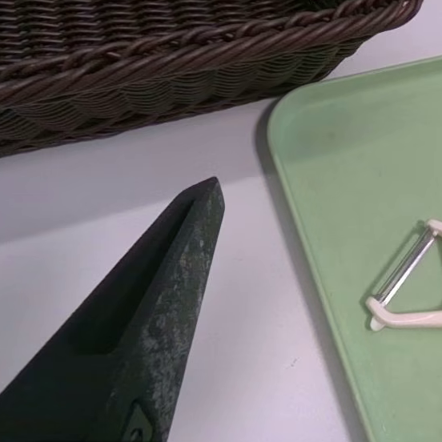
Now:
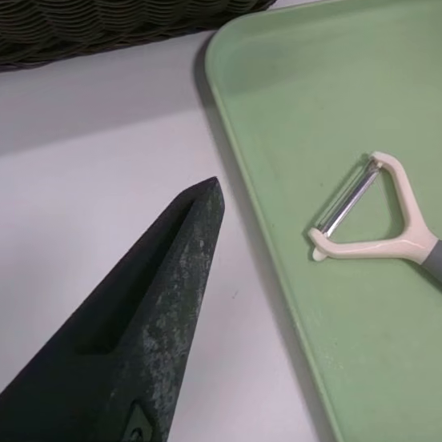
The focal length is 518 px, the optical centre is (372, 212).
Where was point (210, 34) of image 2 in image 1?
[271, 102]
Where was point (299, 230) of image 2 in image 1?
[356, 298]
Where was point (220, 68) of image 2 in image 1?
[281, 135]
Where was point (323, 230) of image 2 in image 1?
[381, 299]
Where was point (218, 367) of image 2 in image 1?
[278, 438]
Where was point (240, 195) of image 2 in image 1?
[299, 262]
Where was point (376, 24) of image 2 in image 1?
[431, 90]
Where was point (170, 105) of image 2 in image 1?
[231, 171]
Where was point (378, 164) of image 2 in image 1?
[434, 232]
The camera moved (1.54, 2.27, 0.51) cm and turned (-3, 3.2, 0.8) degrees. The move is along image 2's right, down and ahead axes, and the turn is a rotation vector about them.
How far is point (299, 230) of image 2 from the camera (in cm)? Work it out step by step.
Same point in image 1: (356, 298)
Lens distortion: small
Without the rotation = (356, 298) rotated by (3, -3.2, -0.8) degrees = (328, 271)
Shift in y = 271 - 230 = 41 px
Pixels from centre = 271 - 212 = 59 px
Depth = (focal length * move down - pixels from centre * move ahead) / shift = (518 * 2.27 - 59 * 0.51) / 41 = (1175.86 - 30.09) / 41 = 1145.77 / 41 = 27.9 cm
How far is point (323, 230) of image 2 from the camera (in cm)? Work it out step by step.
Same point in image 1: (381, 299)
Lens distortion: small
Without the rotation = (381, 299) rotated by (3, -3.2, -0.8) degrees = (353, 271)
Shift in y = 271 - 230 = 41 px
Pixels from centre = 271 - 212 = 59 px
Depth = (focal length * move down - pixels from centre * move ahead) / shift = (518 * 2.27 - 59 * 0.51) / 41 = (1175.86 - 30.09) / 41 = 1145.77 / 41 = 27.9 cm
